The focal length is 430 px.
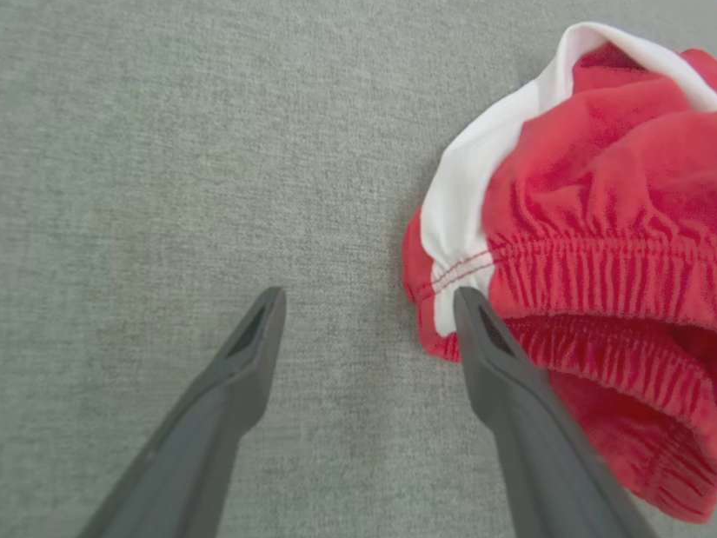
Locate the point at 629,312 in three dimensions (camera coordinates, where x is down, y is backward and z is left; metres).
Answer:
(0.009, -0.090, -0.058)

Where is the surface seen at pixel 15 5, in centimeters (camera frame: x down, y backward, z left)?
(-7.5, -11.5, 9.9)

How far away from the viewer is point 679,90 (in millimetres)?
135

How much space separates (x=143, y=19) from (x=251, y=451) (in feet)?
0.425

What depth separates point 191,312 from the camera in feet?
0.360

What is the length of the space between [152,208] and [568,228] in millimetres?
105

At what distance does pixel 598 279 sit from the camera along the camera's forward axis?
0.301ft

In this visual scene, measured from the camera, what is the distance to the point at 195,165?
0.119 m

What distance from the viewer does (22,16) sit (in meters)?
0.114

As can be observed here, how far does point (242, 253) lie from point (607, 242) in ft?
0.297

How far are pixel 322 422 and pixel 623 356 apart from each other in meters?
0.078

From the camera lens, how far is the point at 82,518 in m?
0.095

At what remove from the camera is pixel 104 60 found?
0.118 m

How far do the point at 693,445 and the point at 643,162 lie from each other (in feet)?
0.240

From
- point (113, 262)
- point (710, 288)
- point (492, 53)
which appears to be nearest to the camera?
point (710, 288)

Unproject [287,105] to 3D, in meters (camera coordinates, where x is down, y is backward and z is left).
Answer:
(-0.052, -0.132, 0.023)

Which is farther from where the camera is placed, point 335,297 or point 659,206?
point 335,297

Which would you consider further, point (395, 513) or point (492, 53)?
point (492, 53)

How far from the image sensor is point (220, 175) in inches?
4.73

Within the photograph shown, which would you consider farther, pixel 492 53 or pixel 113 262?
pixel 492 53

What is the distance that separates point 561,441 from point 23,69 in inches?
6.05

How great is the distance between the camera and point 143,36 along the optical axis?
12.4 cm

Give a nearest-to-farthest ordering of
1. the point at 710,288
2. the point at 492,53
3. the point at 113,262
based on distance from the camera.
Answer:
the point at 710,288 < the point at 113,262 < the point at 492,53
